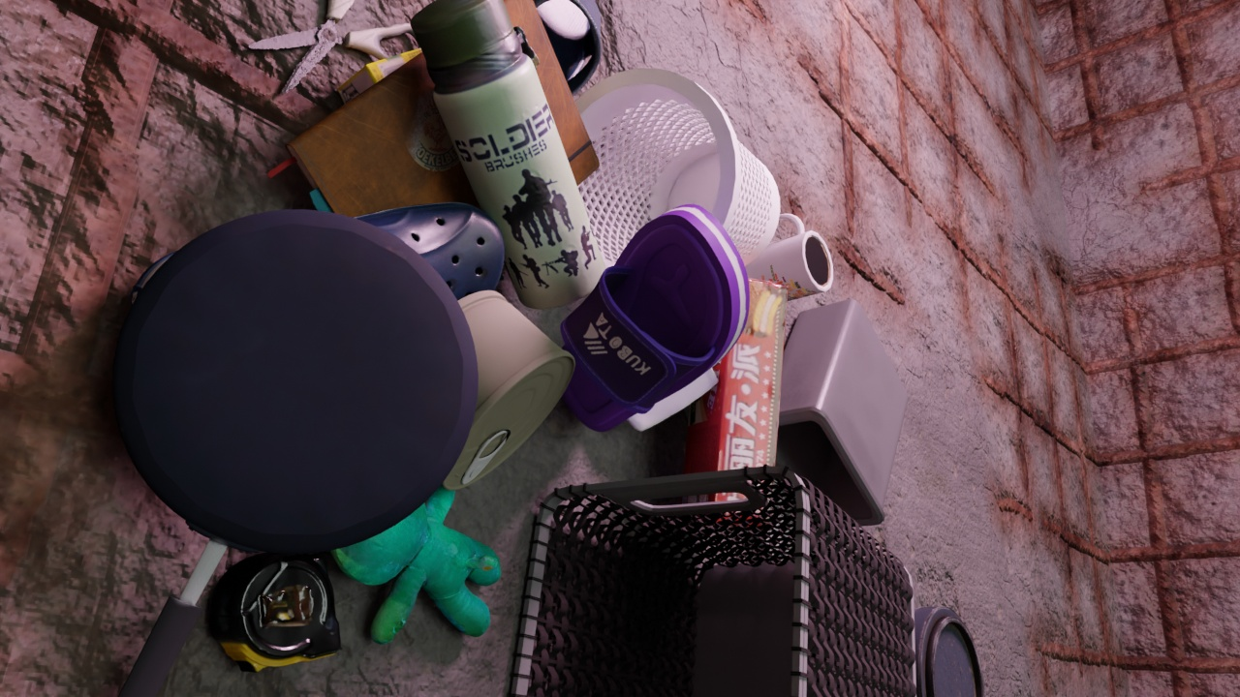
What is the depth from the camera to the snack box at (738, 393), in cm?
87.3
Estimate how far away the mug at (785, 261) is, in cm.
108.6
